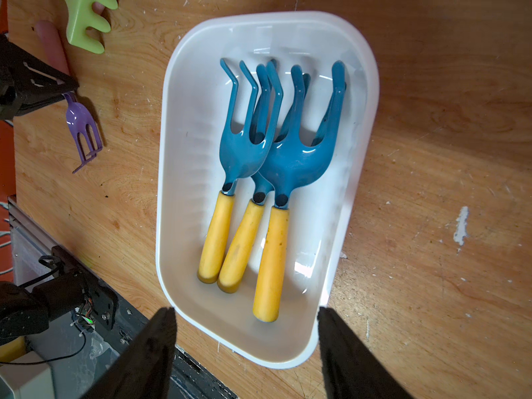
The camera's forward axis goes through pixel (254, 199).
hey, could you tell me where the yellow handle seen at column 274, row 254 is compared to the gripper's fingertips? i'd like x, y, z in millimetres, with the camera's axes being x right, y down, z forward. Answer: (20, -1, 106)
